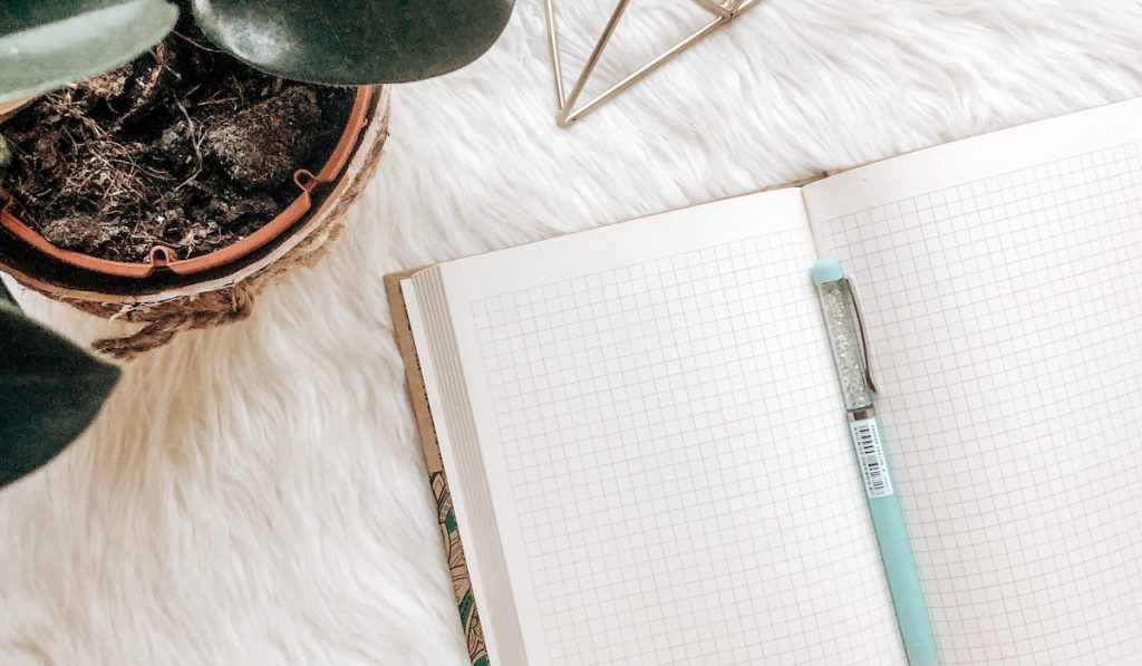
Q: distance from camera to pixel [317, 513]?
A: 36.8 cm
Q: distance from camera to pixel [1077, 366]?
A: 34.7 cm
Q: Kindly provide the distance between the barcode sticker on pen near [870, 457] and the pen clip near [861, 330].
A: 4.1 cm
